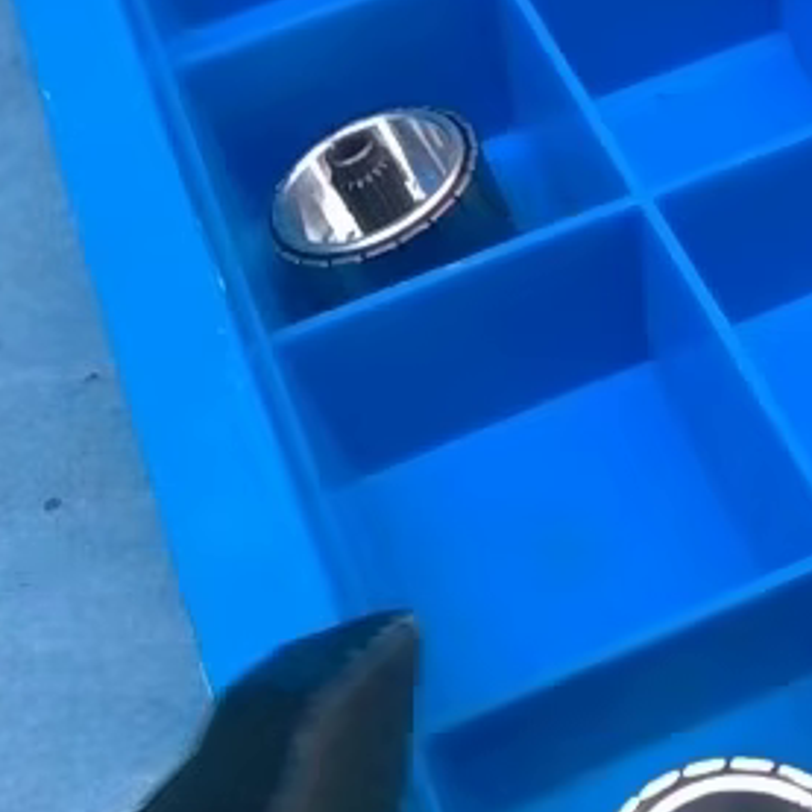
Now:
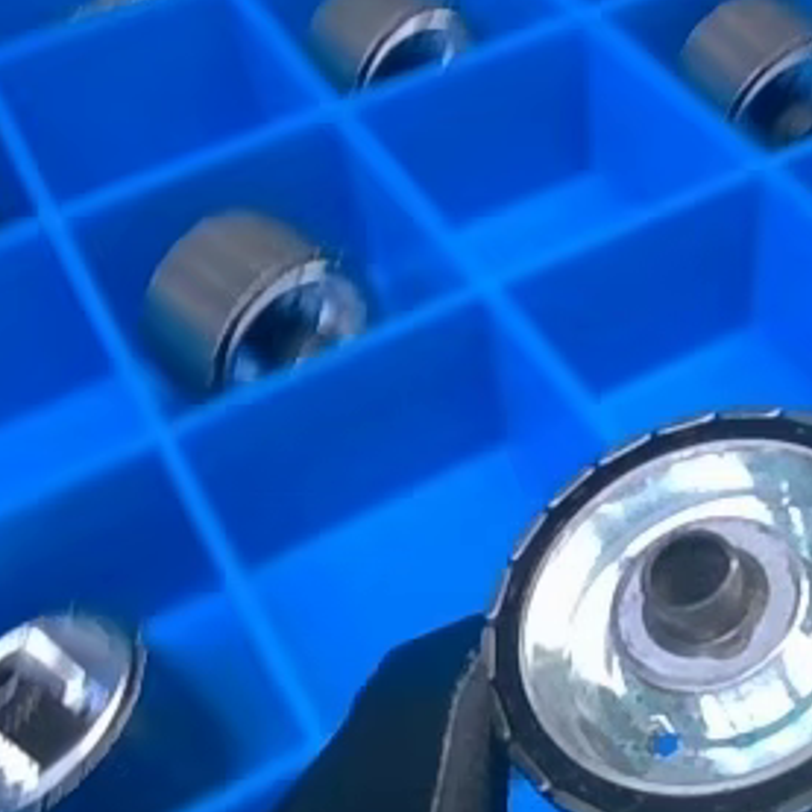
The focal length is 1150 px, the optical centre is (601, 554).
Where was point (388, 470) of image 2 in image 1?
[669, 33]
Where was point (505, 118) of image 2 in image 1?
out of view
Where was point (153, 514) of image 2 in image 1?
[470, 31]
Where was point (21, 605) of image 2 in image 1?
[349, 104]
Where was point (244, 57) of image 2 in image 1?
out of view
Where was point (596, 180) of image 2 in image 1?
out of view
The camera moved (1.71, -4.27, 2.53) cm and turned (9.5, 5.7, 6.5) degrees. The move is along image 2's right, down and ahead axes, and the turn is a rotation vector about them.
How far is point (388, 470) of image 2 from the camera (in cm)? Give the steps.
Same point in image 1: (669, 33)
Lens distortion: small
Without the rotation = (669, 33) rotated by (-9.5, -5.7, -6.5) degrees = (508, 250)
Parallax in y = 250 − 470 = -220 px
Pixels from centre = 250 − 554 = -304 px
Depth = (focal length × move down − pixels from centre × move ahead) ÷ parallax = (1150 × (-4.27) − (-304) × 2.53) ÷ (-220) = (-4910.5 − (-769.12)) ÷ (-220) = -4141.38 ÷ (-220) = 18.8 cm
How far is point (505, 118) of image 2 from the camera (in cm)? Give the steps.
Same point in image 1: out of view, so can't triangulate
Depth ≈ 21.6 cm
